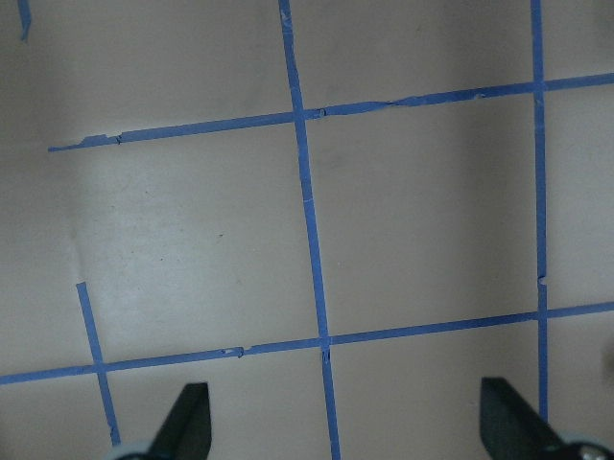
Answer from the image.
1. what depth is the surface at [242, 277] at
(1) 21.5 cm
(2) 46.8 cm
(2) 46.8 cm
2. The surface at [521, 317] is how far from the camera?
(1) 102.8 cm
(2) 48.5 cm
(2) 48.5 cm
3. What's the camera depth reading for the surface at [416, 251]?
(1) 46.7 cm
(2) 82.7 cm
(1) 46.7 cm
4. Estimate depth: the surface at [223, 349].
(1) 29.4 cm
(2) 48.3 cm
(2) 48.3 cm
5. Estimate, in the real 3D scene, the distance from the surface at [401, 164] to the surface at [242, 277].
(1) 10.0 cm
(2) 5.0 cm
(3) 20.2 cm
(4) 2.5 cm
(3) 20.2 cm
6. Depth reading at the surface at [299, 120]?
(1) 43.8 cm
(2) 91.3 cm
(1) 43.8 cm
